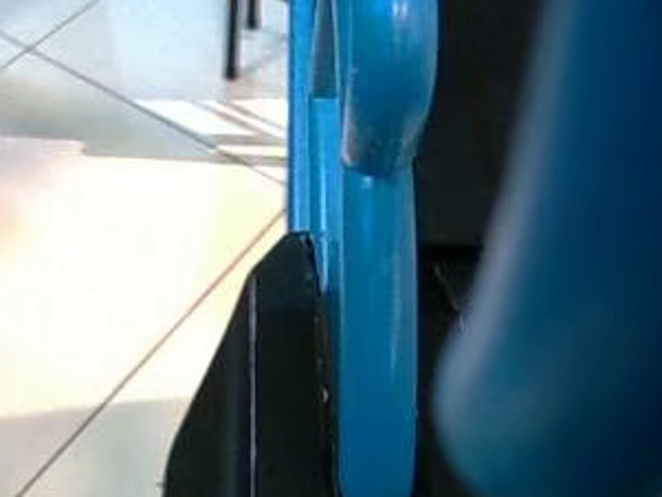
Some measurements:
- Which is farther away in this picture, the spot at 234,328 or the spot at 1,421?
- the spot at 1,421
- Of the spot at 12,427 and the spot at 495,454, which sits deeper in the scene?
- the spot at 12,427
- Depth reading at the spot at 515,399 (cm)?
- approx. 7.0 centimetres
